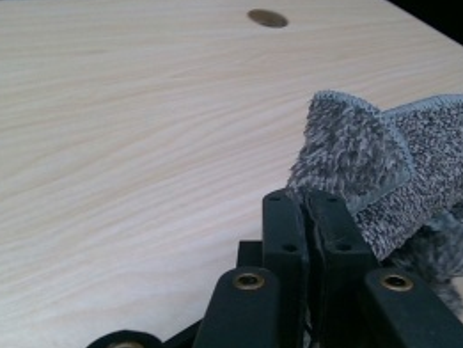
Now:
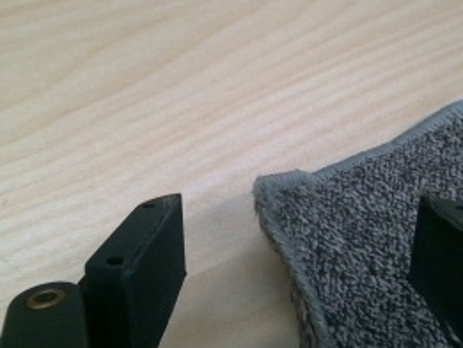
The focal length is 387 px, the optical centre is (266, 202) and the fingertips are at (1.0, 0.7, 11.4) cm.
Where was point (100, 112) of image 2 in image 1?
[39, 194]
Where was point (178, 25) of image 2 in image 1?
[95, 144]
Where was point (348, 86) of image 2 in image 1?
[201, 180]
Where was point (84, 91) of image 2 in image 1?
[29, 181]
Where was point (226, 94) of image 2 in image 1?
[123, 184]
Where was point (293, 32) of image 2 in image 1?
[170, 149]
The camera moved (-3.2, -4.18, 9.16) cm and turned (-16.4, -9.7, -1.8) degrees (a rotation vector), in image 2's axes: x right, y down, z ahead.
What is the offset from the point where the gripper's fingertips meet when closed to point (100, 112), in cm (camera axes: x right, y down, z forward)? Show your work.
Same point in image 1: (39, 194)
Lens distortion: small
Without the rotation = (39, 194) rotated by (16.4, 9.7, 1.8) degrees = (114, 78)
Parallax in y = 78 − 112 = -34 px
Pixels from centre = 78 − 202 = -124 px
Depth = (focal length × move down − pixels from centre × move ahead) ÷ parallax = (387 × (-4.18) − (-124) × 9.16) ÷ (-34) = (-1617.66 − (-1135.84)) ÷ (-34) = -481.82 ÷ (-34) = 14.2 cm
Right of the camera = (x − centre x) × depth ÷ focal length = (100 − 266) × 14.2 ÷ 387 = -6.1 cm
Down from the camera = (y − centre y) × depth ÷ focal length = (112 − 202) × 14.2 ÷ 387 = -3.3 cm
Offset = (right, down, depth) − fingertips = (-6.1, -3.3, 14.2) − (1.0, 0.7, 11.4) = (-7.1, -4.0, 2.8) cm
Would closing now pinch that exact spot? no
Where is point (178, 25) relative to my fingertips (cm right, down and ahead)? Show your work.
Same point in image 1: (95, 144)
Lens distortion: small
Without the rotation = (95, 144) rotated by (16.4, 9.7, 1.8) degrees = (161, 25)
Parallax in x = 161 − 178 = -17 px
Pixels from centre = 161 − 266 = -105 px
Depth = (focal length × move right − pixels from centre × move ahead) ÷ parallax = (387 × (-3.2) − (-105) × 9.16) ÷ (-17) = (-1238.4 − (-961.8)) ÷ (-17) = -276.6 ÷ (-17) = 16.3 cm
Right of the camera = (x − centre x) × depth ÷ focal length = (178 − 266) × 16.3 ÷ 387 = -3.7 cm
Down from the camera = (y − centre y) × depth ÷ focal length = (25 − 202) × 16.3 ÷ 387 = -7.5 cm
Offset = (right, down, depth) − fingertips = (-3.7, -7.5, 16.3) − (1.0, 0.7, 11.4) = (-4.7, -8.2, 4.9) cm
Would closing now pinch that exact spot? no
